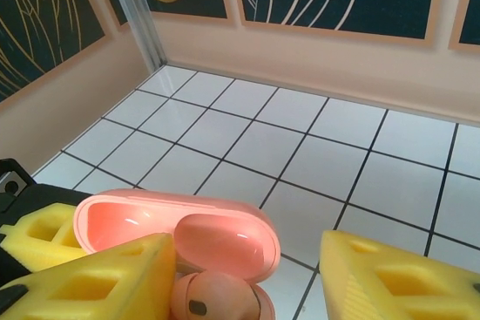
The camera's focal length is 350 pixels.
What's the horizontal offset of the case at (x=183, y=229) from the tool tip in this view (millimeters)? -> 18 mm to the left.
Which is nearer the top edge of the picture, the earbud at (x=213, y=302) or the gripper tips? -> The gripper tips.
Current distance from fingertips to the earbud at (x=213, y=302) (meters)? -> 0.016 m.
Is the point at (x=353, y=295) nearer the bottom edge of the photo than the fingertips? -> Yes.
